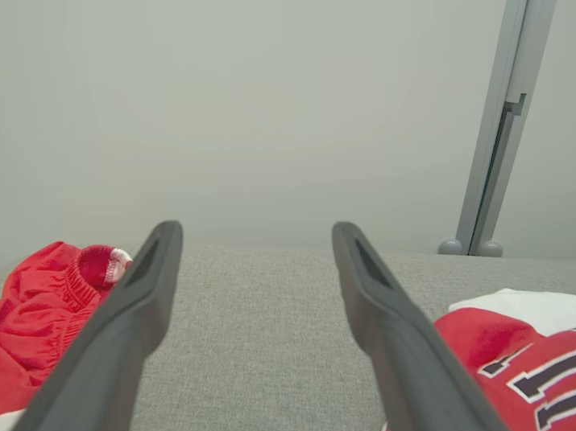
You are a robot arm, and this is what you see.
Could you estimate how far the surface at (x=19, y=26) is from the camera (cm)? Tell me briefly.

The surface at (x=19, y=26) appears at a camera distance of 62.5 centimetres.

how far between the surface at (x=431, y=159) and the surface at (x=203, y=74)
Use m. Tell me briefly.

Taking depth into account, the surface at (x=431, y=159) and the surface at (x=203, y=74) are 0.408 metres apart.

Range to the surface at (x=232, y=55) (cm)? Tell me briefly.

The distance between the lens and the surface at (x=232, y=55) is 62.8 centimetres.

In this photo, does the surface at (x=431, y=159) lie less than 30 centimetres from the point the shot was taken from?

no

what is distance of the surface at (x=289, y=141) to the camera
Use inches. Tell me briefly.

The surface at (x=289, y=141) lies at roughly 26.8 inches from the camera.

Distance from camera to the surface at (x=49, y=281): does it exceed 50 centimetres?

no

